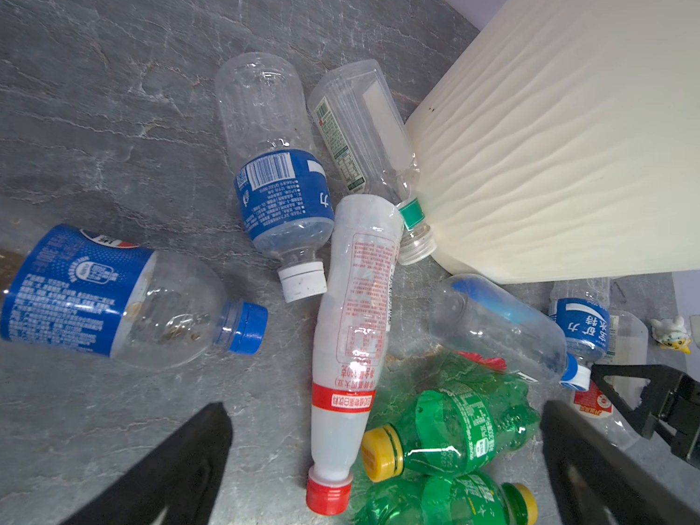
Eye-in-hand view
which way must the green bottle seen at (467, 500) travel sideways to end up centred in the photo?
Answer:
left
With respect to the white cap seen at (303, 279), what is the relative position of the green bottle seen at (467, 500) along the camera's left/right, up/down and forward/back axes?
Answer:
right by 11.6cm, down by 15.5cm and forward by 2.1cm
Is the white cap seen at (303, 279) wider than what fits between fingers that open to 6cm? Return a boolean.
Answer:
false
